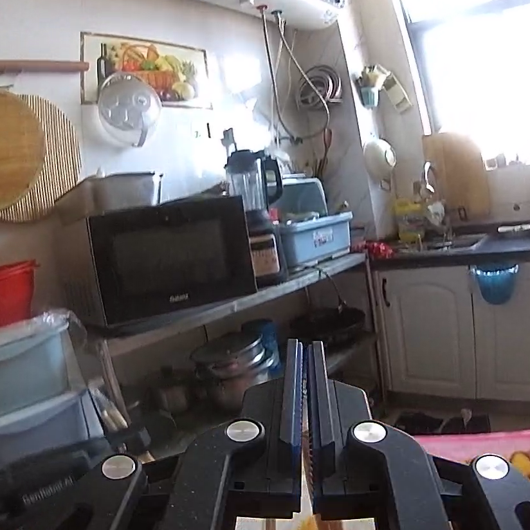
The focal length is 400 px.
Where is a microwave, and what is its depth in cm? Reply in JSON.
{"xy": [137, 264], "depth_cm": 85.3}
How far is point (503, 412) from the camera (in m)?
1.423
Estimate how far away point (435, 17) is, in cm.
190.3
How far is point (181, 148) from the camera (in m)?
1.420
